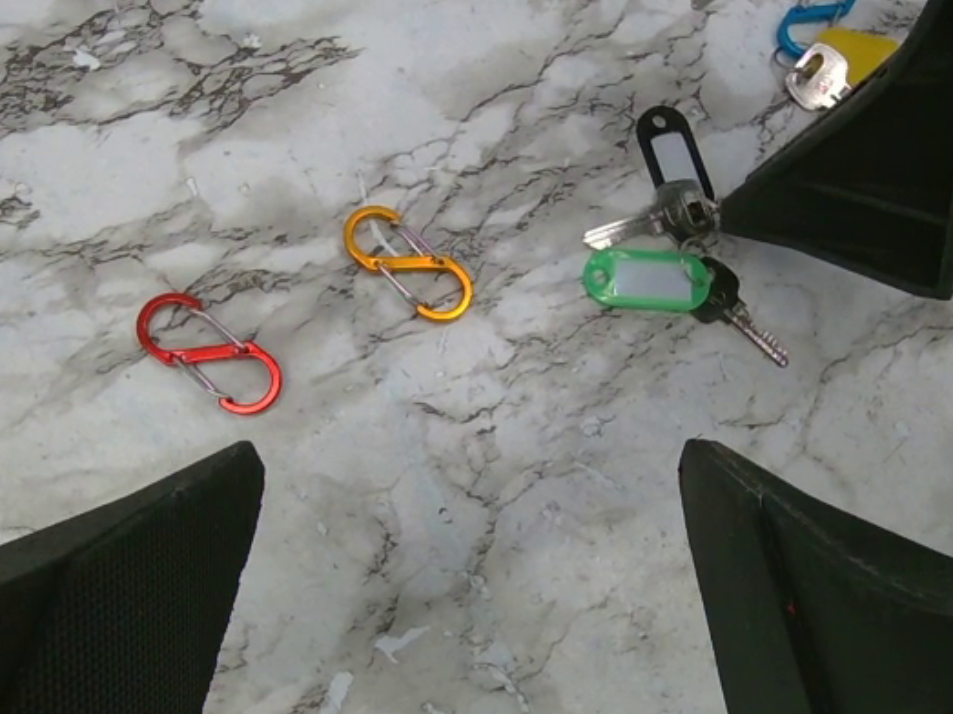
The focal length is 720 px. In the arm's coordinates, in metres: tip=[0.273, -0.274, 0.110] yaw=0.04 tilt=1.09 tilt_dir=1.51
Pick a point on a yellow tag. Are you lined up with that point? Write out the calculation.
Yellow tag: pixel (866, 50)
Where the gripper would land, going straight down: (425, 481)
Error right in the picture ≈ 0.180 m
Error up in the picture ≈ 0.181 m
Picture right, in the arm's axes = (cos(yaw), sin(yaw)) = (cos(0.04), sin(0.04)) = (0.999, 0.040)
Picture up, in the arm's axes = (-sin(yaw), cos(yaw)) = (-0.040, 0.999)
Move = error right × picture right + error up × picture up = 0.180 × (0.999, 0.040) + 0.181 × (-0.040, 0.999) = (0.173, 0.188) m
New position = tip + move = (0.273, -0.274) + (0.173, 0.188) = (0.446, -0.086) m
Distance to move = √(0.173² + 0.188²) = 0.255 m
Lined up (within 0.02 m)? 0.255 ≥ 0.02, so no
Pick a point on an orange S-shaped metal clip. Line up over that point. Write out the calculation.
Orange S-shaped metal clip: pixel (429, 259)
Where the gripper would land, going straight down: (425, 481)
Error right in the picture ≈ -0.001 m
Error up in the picture ≈ 0.076 m
Picture right, in the arm's axes = (cos(yaw), sin(yaw)) = (cos(0.04), sin(0.04)) = (0.999, 0.040)
Picture up, in the arm's axes = (-sin(yaw), cos(yaw)) = (-0.040, 0.999)
Move = error right × picture right + error up × picture up = -0.001 × (0.999, 0.040) + 0.076 × (-0.040, 0.999) = (-0.004, 0.076) m
New position = tip + move = (0.273, -0.274) + (-0.004, 0.076) = (0.269, -0.198) m
Distance to move = √((-0.004)² + 0.076²) = 0.076 m
Lined up before moving (within 0.02 m)? 0.076 ≥ 0.02, so no
